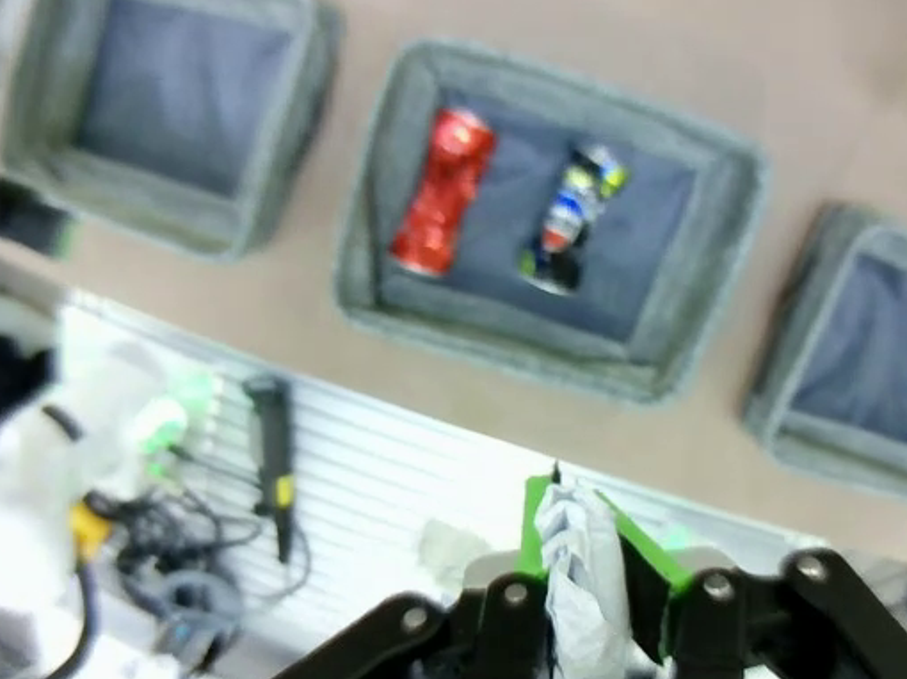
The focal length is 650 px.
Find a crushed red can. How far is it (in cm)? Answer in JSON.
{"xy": [461, 148], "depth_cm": 45.7}
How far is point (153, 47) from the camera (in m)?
0.467
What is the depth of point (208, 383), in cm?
72.1
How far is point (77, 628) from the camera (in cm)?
75.7
